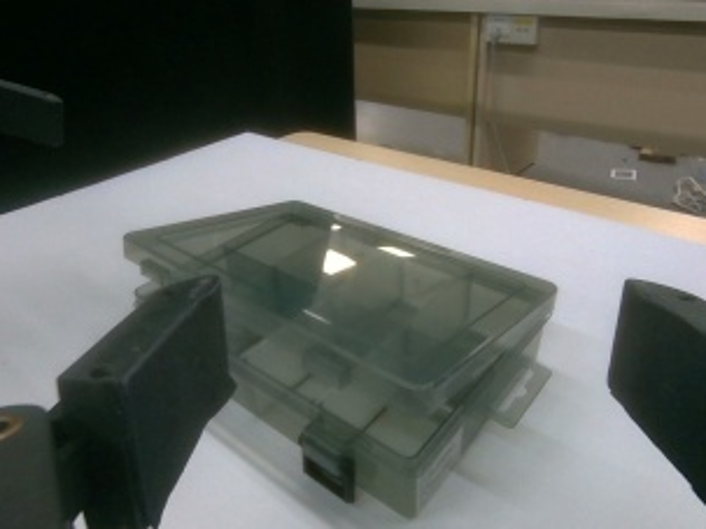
Range to the box seen at <346, 292> in inches? A rough figure will do.
=> 11
If you measured from the camera, would the spot at pixel <178, 71> or the spot at pixel <115, 411> be closer?
=> spot at pixel <115, 411>
How far does the spot at pixel <569, 367> lie from the point of view of this shot in inches? A rough figure will do.
=> 11
If you stretched a string from the box seen at <346, 292> straight to the spot at pixel <178, 71>, how long would it be in inches? A rough figure will do.
=> 34
Using depth, how far is the spot at pixel <406, 453> from the spot at pixel <115, 411> in inches? A rough figure will do.
=> 6
